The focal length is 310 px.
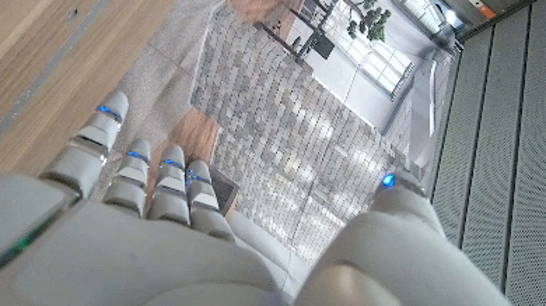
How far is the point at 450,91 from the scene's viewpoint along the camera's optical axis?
2.268 metres

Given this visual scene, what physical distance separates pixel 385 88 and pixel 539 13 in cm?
161.3

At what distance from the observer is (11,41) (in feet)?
0.702

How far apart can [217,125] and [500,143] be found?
1.662 metres

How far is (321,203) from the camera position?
767 mm

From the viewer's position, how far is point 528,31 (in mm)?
1959

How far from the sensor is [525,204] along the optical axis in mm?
1490

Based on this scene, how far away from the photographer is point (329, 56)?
2.948 ft

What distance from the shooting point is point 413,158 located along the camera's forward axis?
3.171 feet

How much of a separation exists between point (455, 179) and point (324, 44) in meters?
1.346

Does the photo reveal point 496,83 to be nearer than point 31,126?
No

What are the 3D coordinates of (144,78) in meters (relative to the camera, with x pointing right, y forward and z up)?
(-0.269, 0.614, 0.143)

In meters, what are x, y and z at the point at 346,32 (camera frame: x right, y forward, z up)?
(0.210, 0.952, 0.331)

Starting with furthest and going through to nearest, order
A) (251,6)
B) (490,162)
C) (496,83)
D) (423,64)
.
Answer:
(496,83), (490,162), (423,64), (251,6)

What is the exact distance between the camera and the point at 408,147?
0.967 metres

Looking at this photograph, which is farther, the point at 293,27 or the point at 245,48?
the point at 293,27

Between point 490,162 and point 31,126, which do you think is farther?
point 490,162

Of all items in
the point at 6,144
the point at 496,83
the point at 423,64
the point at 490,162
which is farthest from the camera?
the point at 496,83

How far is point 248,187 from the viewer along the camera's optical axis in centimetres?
67.7

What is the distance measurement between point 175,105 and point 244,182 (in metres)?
0.213

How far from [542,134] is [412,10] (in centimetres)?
95.5

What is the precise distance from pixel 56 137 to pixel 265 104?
0.459 meters

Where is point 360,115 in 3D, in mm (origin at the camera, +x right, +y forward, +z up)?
(237, 908, 99)
